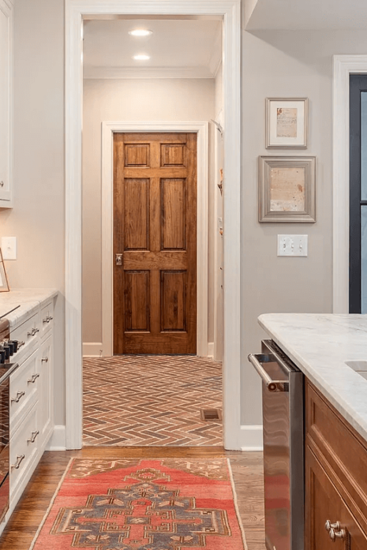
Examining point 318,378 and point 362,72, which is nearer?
point 318,378

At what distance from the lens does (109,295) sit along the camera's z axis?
6440 mm

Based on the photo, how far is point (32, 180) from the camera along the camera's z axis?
373 cm

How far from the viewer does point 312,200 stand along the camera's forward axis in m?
3.79

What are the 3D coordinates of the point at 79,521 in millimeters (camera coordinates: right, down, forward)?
(-451, 1064, 2882)

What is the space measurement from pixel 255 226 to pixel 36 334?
54.9 inches

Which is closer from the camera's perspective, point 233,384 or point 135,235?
point 233,384

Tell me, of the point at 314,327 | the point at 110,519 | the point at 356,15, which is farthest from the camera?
the point at 356,15

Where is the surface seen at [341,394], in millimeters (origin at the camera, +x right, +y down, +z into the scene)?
(337, 255, 1437)

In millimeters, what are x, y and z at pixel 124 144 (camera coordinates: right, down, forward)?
(-591, -1301, 6462)

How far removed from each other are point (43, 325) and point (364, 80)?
2.32m

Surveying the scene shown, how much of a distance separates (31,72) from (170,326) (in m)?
3.50

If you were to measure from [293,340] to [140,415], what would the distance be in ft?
8.72

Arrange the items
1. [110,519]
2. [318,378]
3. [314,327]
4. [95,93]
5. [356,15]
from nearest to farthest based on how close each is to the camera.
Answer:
[318,378] → [314,327] → [110,519] → [356,15] → [95,93]

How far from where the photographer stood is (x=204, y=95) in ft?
20.8

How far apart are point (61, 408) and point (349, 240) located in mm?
1942

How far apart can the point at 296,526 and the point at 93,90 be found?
5.10m

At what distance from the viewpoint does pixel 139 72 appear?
245 inches

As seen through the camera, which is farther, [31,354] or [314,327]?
[31,354]

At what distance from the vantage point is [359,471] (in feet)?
4.55

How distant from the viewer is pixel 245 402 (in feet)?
12.6

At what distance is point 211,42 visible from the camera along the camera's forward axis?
17.1ft

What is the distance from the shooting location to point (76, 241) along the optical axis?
12.3ft
